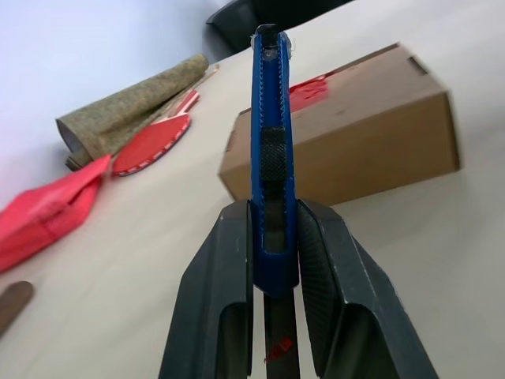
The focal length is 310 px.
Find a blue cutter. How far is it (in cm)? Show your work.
Pixel: (272, 151)
Edges: (250, 161), (293, 160)
Apparent size = √((293 − 250)² + (161 − 160)²) = 43 px
Actual size ≈ 1.4 cm
Depth = focal length × actual size / apparent size = 310 × 1.4 / 43 = 10.1 cm
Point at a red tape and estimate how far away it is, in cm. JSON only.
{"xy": [308, 89], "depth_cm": 25.9}
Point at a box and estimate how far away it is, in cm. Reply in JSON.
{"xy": [347, 137], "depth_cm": 19.0}
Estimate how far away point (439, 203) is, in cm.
18.5
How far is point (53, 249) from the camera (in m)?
0.454
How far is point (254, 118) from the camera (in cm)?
10.8
